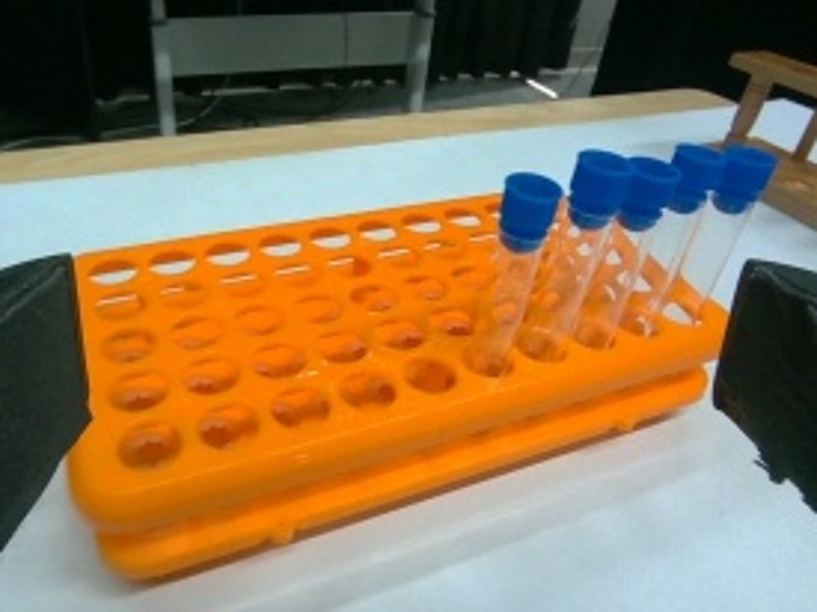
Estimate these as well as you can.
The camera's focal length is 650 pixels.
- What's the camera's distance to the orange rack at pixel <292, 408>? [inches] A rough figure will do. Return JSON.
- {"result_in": 8}
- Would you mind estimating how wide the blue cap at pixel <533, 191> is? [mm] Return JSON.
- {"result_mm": 14}
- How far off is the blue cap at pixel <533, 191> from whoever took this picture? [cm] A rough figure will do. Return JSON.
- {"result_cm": 18}
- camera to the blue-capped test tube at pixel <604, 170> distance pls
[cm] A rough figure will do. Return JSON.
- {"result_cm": 18}
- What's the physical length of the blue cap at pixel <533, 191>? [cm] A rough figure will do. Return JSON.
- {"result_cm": 2}
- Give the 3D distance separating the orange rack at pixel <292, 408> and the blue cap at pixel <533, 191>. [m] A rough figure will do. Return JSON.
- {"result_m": 0.10}
